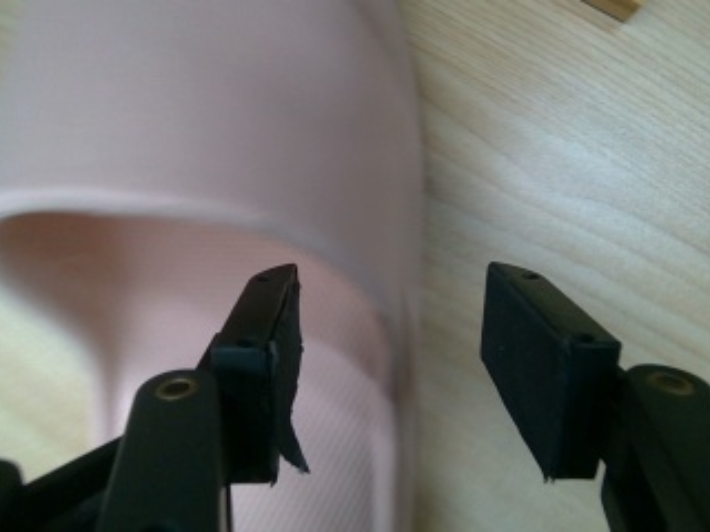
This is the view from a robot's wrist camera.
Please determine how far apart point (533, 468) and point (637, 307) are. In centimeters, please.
roughly 6.2 centimeters
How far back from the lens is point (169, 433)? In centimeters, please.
6.0 centimeters.
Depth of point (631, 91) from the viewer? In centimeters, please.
Point (631, 91) sits about 16.2 centimeters away.
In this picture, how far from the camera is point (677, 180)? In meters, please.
That's 0.159 meters.
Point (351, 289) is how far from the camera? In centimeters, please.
Approximately 15.4 centimeters.
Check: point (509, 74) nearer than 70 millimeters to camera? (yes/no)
no
